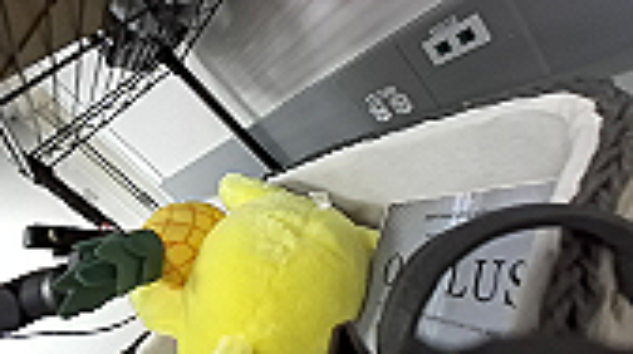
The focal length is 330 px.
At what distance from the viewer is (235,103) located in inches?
31.10

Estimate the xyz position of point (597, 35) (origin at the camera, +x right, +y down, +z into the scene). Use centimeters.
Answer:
(26.5, -13.2, 29.8)

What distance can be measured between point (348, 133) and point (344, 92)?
0.09 m

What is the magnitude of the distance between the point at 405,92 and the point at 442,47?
0.282 ft

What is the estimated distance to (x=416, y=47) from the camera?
396 millimetres

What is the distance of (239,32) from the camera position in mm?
614

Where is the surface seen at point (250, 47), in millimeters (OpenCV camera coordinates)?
(-108, -253, 625)

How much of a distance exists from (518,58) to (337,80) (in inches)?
9.56

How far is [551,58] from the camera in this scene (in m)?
0.33

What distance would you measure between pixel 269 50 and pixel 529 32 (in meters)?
0.41

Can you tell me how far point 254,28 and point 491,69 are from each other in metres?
0.40

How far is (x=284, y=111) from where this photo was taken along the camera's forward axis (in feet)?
2.12

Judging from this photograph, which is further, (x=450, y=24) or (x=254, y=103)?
(x=254, y=103)

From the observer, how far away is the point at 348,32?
0.49 m

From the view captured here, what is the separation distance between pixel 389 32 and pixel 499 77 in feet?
0.52

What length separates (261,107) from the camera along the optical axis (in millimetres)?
744

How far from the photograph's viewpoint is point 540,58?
0.33m

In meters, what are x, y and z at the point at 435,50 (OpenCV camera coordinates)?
(0.150, -0.152, 0.384)

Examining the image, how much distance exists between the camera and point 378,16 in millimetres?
446
